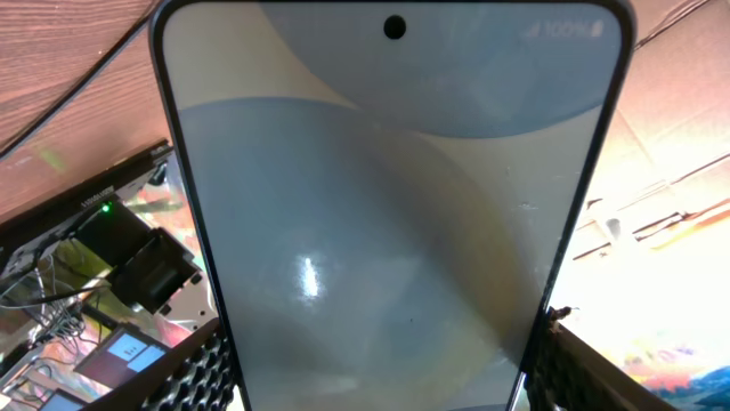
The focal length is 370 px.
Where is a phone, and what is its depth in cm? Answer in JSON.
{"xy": [389, 125], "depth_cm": 6.5}
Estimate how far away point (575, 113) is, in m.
0.06
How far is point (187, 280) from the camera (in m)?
0.42
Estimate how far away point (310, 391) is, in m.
0.10
